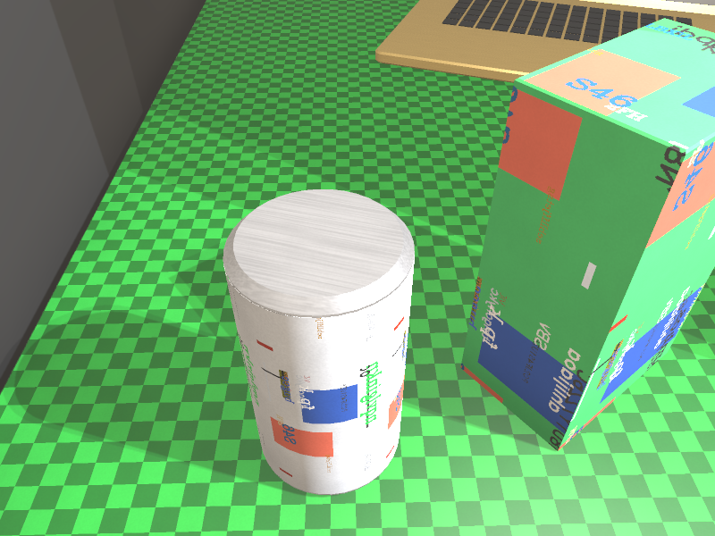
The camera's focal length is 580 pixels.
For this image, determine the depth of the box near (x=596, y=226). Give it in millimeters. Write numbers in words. two hundred one millimetres
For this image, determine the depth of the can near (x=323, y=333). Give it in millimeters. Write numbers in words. one hundred eighty-three millimetres
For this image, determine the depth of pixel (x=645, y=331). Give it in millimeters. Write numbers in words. two hundred fifty-six millimetres
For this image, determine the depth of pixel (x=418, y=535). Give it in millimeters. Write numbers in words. two hundred forty-five millimetres
